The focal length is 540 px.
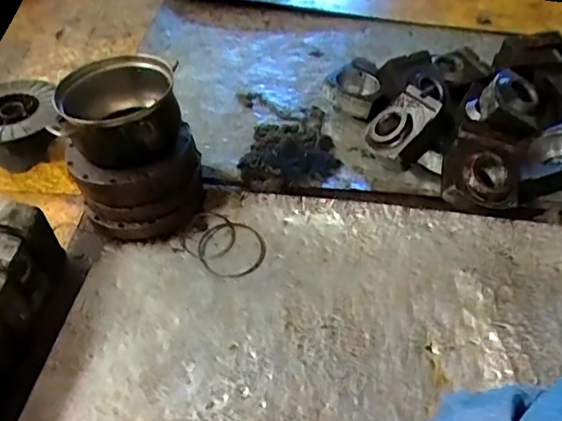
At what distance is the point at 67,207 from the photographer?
1.20 m

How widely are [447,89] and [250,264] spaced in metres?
0.60

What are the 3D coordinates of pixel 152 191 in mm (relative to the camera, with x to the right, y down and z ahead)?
(-247, -38, 1035)

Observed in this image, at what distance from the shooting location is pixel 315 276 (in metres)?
1.00

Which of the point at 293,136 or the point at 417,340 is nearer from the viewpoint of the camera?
the point at 417,340

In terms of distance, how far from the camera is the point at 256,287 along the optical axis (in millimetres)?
992

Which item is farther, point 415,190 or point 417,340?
point 415,190

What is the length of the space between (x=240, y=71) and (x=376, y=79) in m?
0.44

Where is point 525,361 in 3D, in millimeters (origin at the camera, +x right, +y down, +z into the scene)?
(408, 252, 893)

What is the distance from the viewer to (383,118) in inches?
44.19

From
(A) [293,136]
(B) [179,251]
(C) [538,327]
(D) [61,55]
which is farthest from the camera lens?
(D) [61,55]

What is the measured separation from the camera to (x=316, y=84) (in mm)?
1402

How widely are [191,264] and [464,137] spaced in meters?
0.59

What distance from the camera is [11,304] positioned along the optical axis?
90.5cm

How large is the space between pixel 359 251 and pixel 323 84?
1.722ft

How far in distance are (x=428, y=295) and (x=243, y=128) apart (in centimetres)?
61.7

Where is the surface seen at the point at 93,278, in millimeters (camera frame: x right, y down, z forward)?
(-358, 130, 1025)

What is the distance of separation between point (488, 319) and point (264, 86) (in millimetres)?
853

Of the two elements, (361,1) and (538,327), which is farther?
(361,1)

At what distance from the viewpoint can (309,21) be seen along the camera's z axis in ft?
5.61

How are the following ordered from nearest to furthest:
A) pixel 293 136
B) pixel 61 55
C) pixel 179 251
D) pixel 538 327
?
pixel 538 327
pixel 179 251
pixel 293 136
pixel 61 55

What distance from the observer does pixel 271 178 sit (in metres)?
1.15

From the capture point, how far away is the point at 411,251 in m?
1.00
